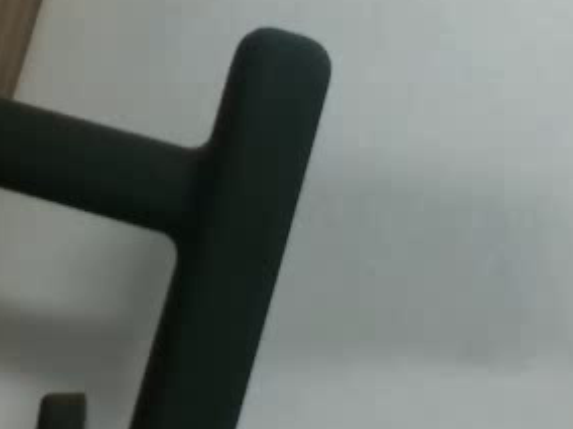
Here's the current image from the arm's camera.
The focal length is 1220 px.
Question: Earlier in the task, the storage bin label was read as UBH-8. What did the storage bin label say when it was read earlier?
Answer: UBH-8

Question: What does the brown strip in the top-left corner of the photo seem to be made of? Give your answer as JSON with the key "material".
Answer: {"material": "wood"}

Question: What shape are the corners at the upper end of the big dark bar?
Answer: Rounded

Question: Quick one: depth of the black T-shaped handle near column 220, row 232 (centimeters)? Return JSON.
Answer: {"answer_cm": 16.2}

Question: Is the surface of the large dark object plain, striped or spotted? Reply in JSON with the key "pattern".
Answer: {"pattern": "plain"}

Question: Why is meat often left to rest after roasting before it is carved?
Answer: Resting helps the meat hold on to its juices when it is cut.

